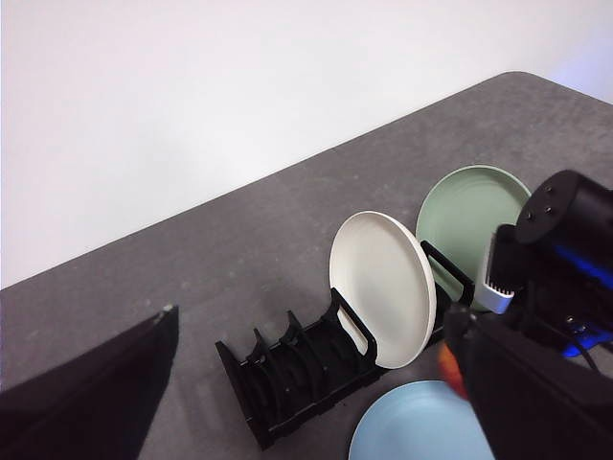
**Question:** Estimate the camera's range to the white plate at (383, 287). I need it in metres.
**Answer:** 0.571

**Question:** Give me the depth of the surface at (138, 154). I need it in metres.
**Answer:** 0.781

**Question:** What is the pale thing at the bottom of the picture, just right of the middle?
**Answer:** It's a light blue plate, partly cut off by the edge of the picture.

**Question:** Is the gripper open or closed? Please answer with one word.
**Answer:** Open

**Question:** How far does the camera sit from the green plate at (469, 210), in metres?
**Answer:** 0.624

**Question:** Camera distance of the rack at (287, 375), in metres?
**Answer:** 0.582

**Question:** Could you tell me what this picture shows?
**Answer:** A dark grey tabletop holds a black rack with a white plate standing in it, a green plate and a pale blue plate nearby, and parts of a black robot gripper in view.

